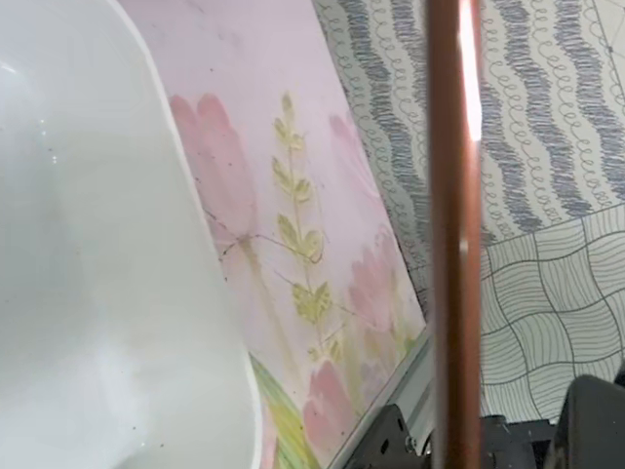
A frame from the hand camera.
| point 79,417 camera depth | 0.34 m |
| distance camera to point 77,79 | 0.35 m |
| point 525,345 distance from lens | 0.75 m |
